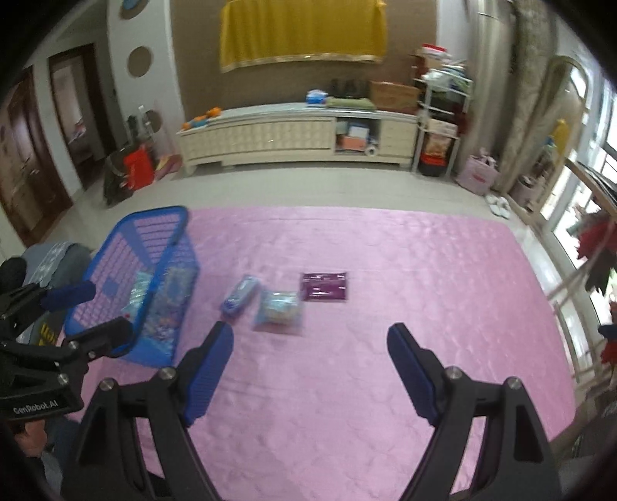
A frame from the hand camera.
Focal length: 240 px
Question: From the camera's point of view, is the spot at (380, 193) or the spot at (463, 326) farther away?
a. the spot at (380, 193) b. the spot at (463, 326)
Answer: a

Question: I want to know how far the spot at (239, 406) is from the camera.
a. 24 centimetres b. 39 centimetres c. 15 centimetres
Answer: a

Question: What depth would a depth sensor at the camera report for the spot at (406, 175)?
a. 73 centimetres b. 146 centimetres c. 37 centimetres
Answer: b

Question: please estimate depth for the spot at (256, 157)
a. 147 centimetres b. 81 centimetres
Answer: a

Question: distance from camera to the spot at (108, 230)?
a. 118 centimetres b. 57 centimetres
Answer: a

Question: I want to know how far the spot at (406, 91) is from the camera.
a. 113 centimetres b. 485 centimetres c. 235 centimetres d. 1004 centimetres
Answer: a

